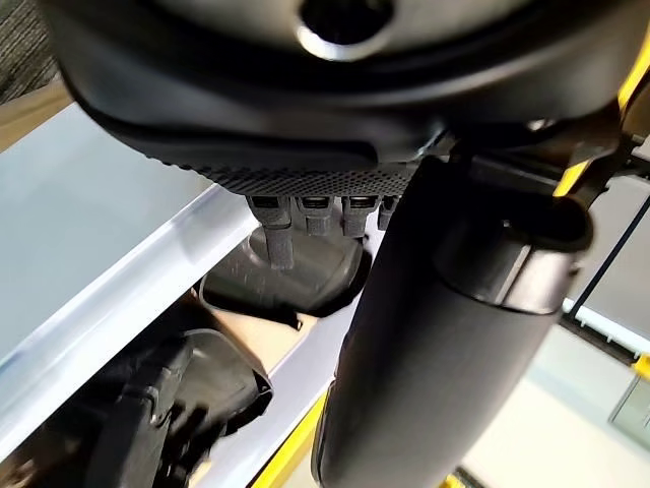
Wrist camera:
[request] From the camera, how far is pixel (362, 191)? I need it in cm. Roughly is fine. Leave out the unit.
[reply] 9
[request] Pixel (464, 412) vs pixel (113, 290), which is nearer the lens?
[reply] pixel (464, 412)
[request] Checking: how far is pixel (435, 430) from my camera right now? I need it in cm. Roughly is fine. Leave out the unit.
[reply] 7
